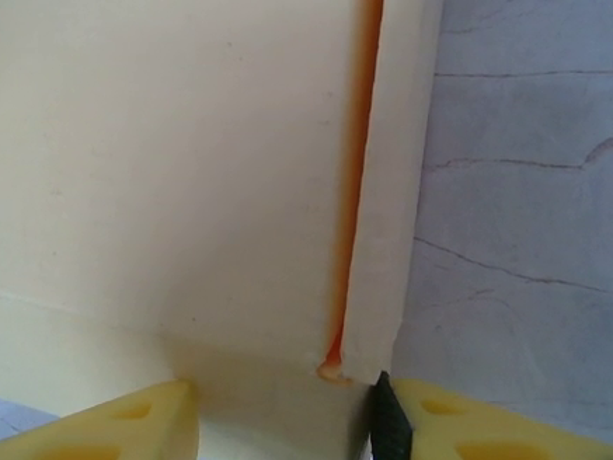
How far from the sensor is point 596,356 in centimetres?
10.0

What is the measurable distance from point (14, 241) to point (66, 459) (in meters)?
0.048

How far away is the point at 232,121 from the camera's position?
3.41 inches

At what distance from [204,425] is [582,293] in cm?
7.0

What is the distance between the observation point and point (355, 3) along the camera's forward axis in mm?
80

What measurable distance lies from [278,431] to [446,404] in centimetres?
2.8

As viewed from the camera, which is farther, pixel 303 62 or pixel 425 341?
pixel 425 341

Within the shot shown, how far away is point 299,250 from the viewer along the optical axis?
8.4cm

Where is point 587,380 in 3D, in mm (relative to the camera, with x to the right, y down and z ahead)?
(50, 27, 101)

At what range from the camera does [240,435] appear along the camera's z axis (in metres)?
0.095

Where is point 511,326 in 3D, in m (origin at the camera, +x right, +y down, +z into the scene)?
(0.037, 0.018, 0.104)

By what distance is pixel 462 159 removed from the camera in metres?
0.103

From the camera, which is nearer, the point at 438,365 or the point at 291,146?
the point at 291,146

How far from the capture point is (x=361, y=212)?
8.3 centimetres

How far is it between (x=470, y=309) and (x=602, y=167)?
34 mm

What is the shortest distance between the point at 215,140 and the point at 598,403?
0.266 feet

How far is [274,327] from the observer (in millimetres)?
86

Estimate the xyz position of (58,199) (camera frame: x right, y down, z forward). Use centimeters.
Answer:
(-4.6, -0.6, 9.9)

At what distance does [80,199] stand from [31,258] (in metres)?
0.016

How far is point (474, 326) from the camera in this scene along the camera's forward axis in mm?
106

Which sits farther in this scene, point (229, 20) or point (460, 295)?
point (460, 295)
